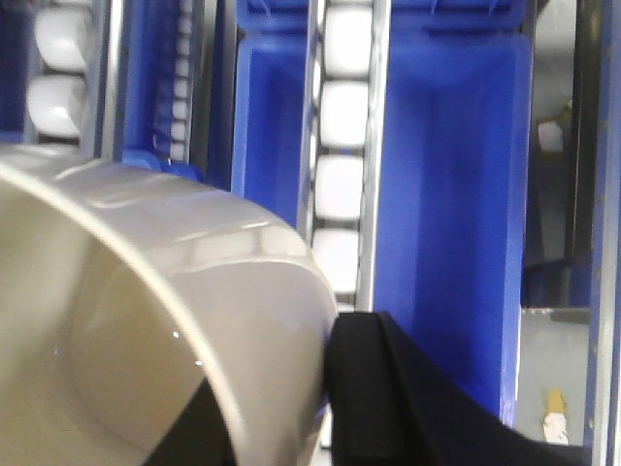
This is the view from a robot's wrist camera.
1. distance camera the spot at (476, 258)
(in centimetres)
64.8
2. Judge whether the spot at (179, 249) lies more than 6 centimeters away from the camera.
yes
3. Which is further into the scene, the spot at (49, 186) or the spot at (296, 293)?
spot at (296, 293)
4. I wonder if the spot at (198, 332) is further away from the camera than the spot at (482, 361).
no
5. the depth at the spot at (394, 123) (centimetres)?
71.9
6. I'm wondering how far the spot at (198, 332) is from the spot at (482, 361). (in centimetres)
59.7
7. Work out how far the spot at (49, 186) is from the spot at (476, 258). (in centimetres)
63.2
